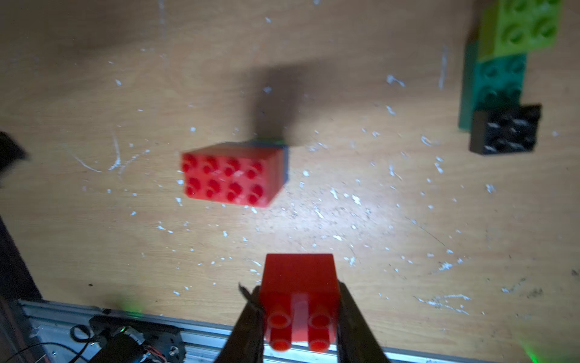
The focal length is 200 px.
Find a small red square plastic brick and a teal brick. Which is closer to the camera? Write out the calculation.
Small red square plastic brick: at (299, 289), depth ≈ 7.8 cm
Teal brick: at (492, 78), depth ≈ 14.9 cm
Depths: 7.8 < 14.9
Closer: small red square plastic brick
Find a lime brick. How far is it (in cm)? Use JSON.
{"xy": [518, 28], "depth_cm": 12.6}
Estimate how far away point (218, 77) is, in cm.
21.5
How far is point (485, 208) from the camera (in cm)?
19.4
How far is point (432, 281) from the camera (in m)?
0.23
